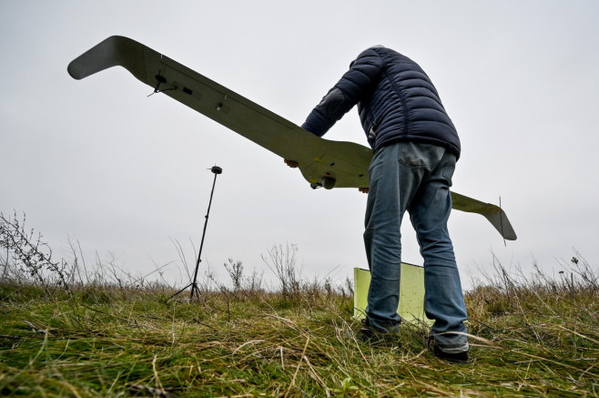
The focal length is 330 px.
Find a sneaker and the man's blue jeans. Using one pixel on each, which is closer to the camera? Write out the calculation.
Sneaker: pixel (445, 354), depth ~ 142.4 cm
Man's blue jeans: pixel (428, 217), depth ~ 170.6 cm
Depths: 142.4 < 170.6
Answer: sneaker
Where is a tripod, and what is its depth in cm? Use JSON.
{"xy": [201, 245], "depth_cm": 397.7}
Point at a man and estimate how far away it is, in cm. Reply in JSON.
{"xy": [403, 188], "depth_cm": 165.8}
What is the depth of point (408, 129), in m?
1.660
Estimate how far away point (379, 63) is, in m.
1.879
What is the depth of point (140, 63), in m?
2.231
